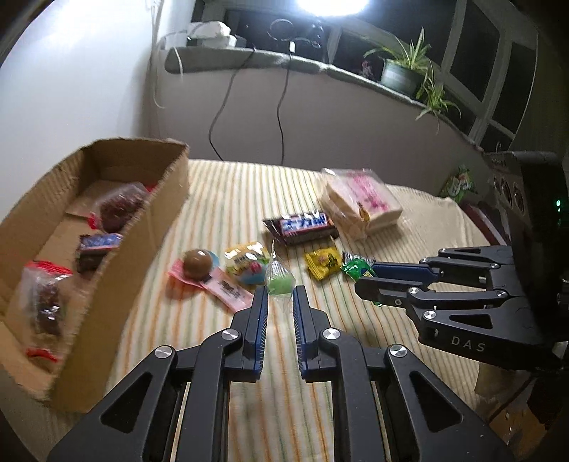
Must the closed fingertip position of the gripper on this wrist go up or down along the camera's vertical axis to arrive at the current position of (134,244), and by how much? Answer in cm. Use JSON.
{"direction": "up", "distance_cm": 2.9}

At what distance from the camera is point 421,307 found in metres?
0.107

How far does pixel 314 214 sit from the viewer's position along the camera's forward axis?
23.3cm

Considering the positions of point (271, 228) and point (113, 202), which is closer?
point (113, 202)

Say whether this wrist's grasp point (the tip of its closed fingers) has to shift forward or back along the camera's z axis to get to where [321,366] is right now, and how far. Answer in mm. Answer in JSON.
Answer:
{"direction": "back", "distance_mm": 63}

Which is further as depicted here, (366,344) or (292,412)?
(366,344)

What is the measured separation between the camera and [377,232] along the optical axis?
0.876 ft

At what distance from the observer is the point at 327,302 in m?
0.182

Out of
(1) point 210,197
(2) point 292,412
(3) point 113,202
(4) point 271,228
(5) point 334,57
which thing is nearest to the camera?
(2) point 292,412

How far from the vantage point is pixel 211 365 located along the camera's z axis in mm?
62

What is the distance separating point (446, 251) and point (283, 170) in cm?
25.1

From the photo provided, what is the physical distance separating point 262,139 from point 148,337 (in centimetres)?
58.2

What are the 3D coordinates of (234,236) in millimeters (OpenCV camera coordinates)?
(-45, 0, 214)

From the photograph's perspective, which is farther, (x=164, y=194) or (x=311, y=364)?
(x=164, y=194)

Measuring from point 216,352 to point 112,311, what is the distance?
0.090 meters

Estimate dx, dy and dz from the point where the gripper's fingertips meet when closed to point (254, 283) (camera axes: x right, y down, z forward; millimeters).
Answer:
(-21, 4, 45)

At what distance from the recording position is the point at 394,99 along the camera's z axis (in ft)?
1.702

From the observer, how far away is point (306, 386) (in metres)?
0.125

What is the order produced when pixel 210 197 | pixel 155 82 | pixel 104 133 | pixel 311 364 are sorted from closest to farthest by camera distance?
pixel 311 364 → pixel 210 197 → pixel 104 133 → pixel 155 82

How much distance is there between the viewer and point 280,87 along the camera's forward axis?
1.580 ft

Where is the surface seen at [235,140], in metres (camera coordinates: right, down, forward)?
(-0.125, -0.269, 0.566)

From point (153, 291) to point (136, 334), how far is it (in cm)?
4.0

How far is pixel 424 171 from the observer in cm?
72.8

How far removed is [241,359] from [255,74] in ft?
1.966

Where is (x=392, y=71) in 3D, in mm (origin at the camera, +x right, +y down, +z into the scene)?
(379, -554, 508)

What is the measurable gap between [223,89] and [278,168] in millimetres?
340

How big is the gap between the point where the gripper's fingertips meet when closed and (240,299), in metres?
0.049
